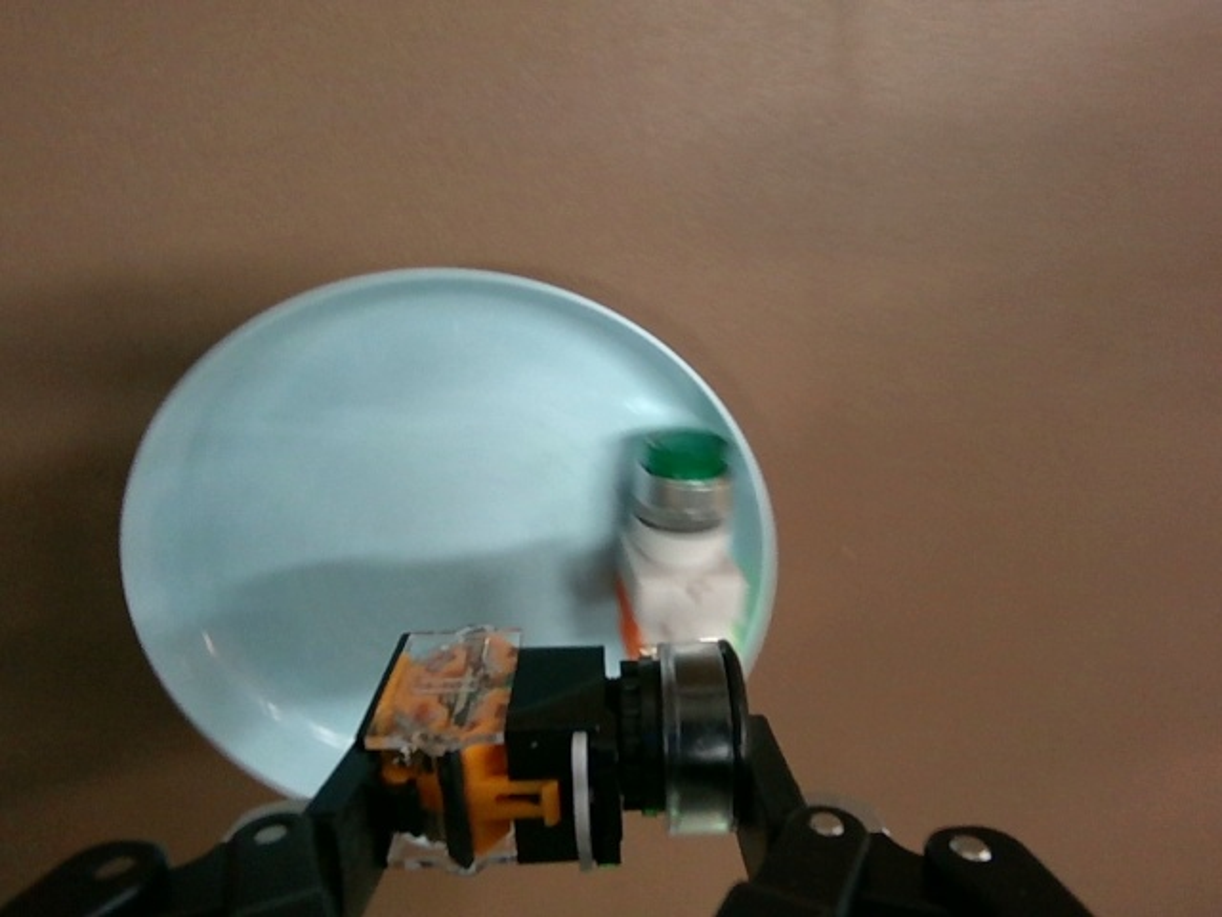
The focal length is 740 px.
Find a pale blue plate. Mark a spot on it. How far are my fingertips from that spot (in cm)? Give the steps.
Where the fingertips would meet: at (570, 746), depth ≈ 16.4 cm
Pale blue plate: at (392, 457), depth ≈ 21.6 cm
Ahead = object depth − fingertip depth = 21.6 − 16.4 = 5.2 cm
Right of the fingertips ≈ -5.5 cm
Down from the fingertips ≈ -6.5 cm
Distance = √(ahead² + right² + down²) = √(5.2² + (-5.5)² + (-6.5)²) = 10.0 cm
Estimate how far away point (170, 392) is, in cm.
20.3
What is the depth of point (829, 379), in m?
0.225
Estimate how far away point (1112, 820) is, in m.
0.314
